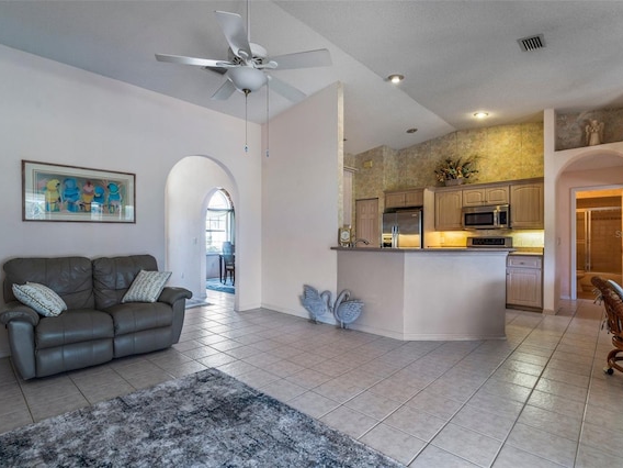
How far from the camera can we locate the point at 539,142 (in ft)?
19.8

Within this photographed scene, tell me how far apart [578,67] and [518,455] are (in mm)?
4511

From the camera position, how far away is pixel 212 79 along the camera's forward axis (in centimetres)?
431

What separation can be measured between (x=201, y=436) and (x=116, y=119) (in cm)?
391

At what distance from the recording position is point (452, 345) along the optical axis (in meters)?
3.86

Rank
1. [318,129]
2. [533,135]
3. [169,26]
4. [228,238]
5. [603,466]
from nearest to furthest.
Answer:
[603,466] → [169,26] → [318,129] → [533,135] → [228,238]

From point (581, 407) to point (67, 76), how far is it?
19.4ft

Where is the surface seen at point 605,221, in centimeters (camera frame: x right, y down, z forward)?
(656, -28, 747)

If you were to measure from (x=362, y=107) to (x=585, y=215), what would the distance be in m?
6.18

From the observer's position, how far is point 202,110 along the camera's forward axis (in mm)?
5019

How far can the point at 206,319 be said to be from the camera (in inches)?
197

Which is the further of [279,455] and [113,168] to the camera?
[113,168]

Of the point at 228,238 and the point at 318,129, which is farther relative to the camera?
the point at 228,238

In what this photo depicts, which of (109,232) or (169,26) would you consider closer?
(169,26)

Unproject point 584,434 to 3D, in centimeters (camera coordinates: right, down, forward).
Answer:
(174, 128, 214)

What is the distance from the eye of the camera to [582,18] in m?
3.22

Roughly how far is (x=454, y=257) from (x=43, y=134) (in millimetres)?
4992

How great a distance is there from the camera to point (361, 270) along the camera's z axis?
14.6 ft

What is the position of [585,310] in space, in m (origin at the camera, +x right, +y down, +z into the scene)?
(4.74, 1.32, 5.80)

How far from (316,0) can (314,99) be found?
1.92 meters

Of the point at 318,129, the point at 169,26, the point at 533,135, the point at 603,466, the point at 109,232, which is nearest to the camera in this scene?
the point at 603,466

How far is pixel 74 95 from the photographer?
380 cm

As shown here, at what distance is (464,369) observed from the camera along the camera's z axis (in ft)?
10.3
